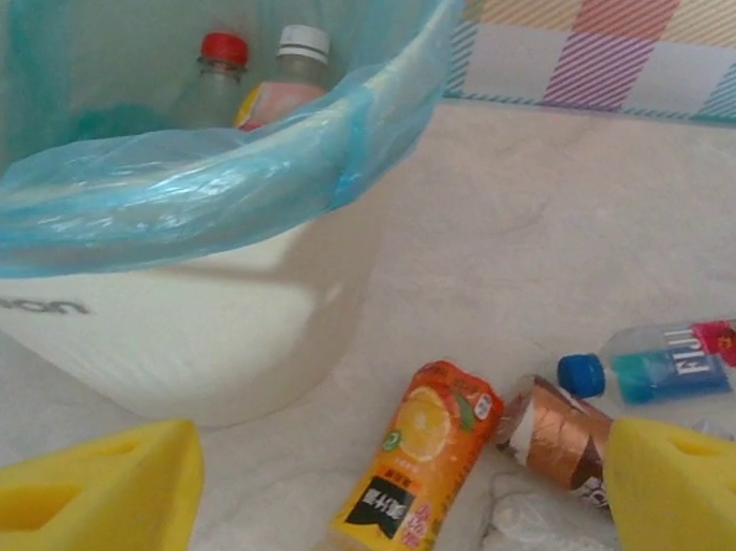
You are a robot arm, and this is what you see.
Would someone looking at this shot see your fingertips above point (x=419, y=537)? Yes.
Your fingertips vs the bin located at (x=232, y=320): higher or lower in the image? In the image, the fingertips appear lower than the bin located at (x=232, y=320).
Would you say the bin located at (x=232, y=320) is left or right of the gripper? Pretty sure it's left.
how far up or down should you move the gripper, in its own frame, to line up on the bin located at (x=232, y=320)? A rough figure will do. Shift 2 in down.
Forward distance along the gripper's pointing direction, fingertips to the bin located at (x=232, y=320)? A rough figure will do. 5 in in the pointing direction.
